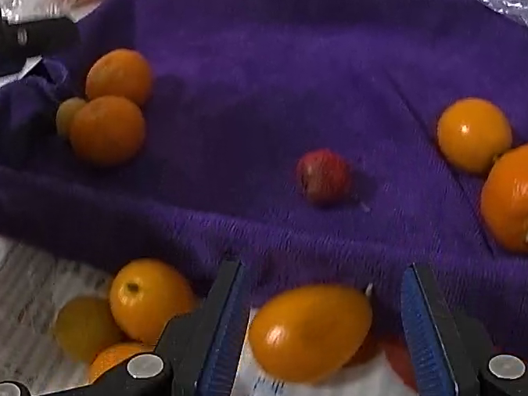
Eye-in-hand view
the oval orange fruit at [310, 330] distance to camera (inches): 5.6
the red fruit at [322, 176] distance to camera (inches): 7.8
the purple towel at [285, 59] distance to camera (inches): 11.8
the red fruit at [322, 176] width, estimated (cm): 2.2
